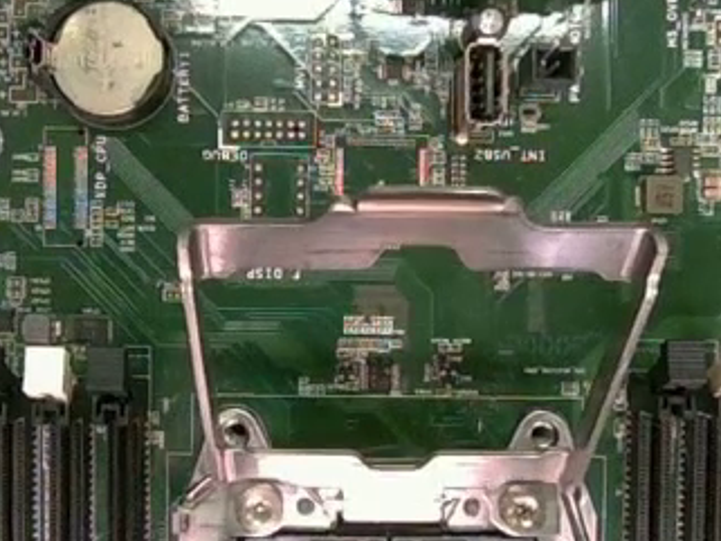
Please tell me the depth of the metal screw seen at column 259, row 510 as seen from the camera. The distance between the camera and the metal screw seen at column 259, row 510 comes out to 15.6 cm.
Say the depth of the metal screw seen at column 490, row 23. The metal screw seen at column 490, row 23 sits 15.0 cm from the camera.
